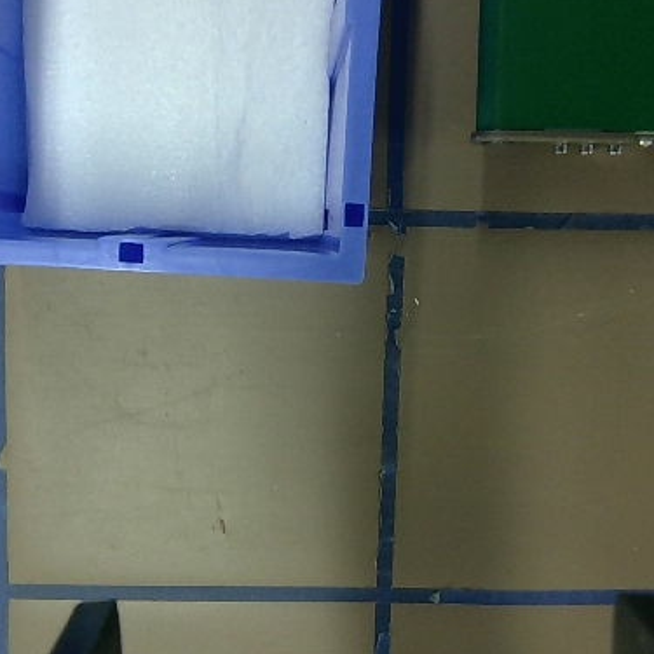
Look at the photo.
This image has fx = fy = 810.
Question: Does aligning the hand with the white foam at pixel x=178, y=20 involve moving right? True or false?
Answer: false

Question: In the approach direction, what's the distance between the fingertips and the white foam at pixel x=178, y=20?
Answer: about 0.303 m

